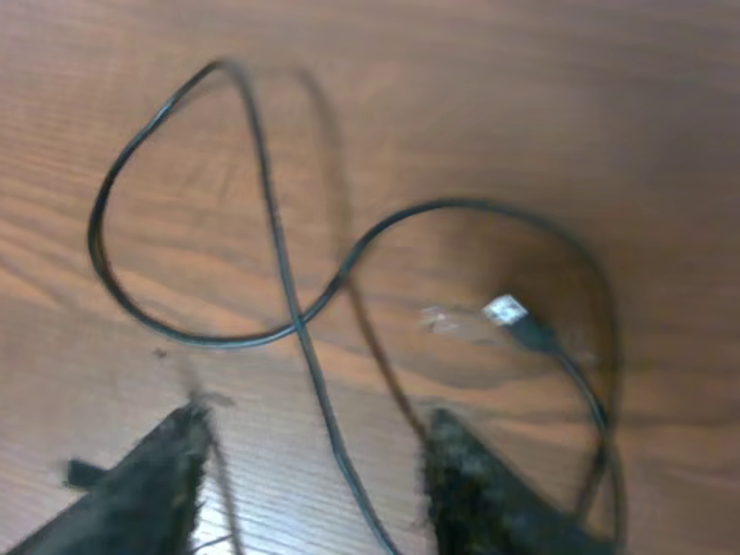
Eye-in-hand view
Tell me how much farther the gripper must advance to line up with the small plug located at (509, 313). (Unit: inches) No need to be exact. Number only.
6
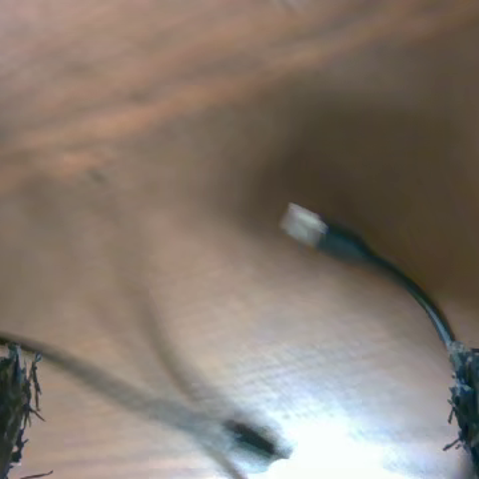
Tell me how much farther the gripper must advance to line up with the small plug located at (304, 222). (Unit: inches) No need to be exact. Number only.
4
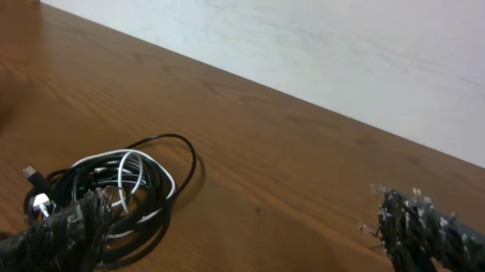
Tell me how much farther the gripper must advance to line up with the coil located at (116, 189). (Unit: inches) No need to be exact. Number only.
7
